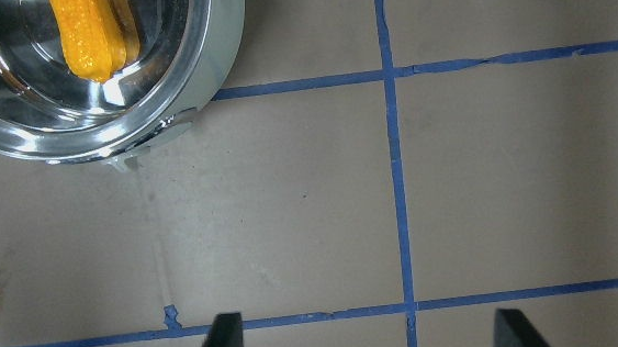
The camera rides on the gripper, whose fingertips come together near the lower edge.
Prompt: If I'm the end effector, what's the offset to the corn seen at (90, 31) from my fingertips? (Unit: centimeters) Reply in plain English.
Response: 19.4 centimetres to the left, 12.5 centimetres up and 24.0 centimetres forward in the hand's frame.

